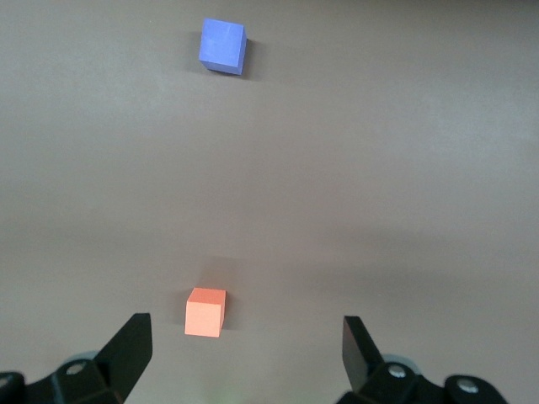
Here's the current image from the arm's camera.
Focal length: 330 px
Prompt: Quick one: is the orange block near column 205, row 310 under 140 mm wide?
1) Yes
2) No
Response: 1) Yes

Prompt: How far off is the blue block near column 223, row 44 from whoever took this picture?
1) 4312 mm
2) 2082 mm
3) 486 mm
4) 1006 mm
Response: 3) 486 mm

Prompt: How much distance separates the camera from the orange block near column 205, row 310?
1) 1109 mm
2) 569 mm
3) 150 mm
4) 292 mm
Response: 2) 569 mm

